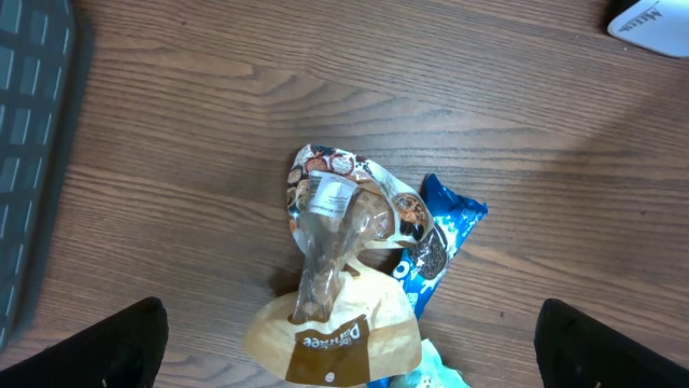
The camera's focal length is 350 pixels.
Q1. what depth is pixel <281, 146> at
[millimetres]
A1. 323 mm

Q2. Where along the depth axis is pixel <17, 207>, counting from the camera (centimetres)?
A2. 26.7 cm

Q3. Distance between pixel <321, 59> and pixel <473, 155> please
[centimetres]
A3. 16.6 cm

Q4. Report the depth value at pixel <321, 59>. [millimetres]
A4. 317 mm

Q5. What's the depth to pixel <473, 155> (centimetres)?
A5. 32.7 cm

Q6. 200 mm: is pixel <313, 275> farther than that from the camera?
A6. Yep

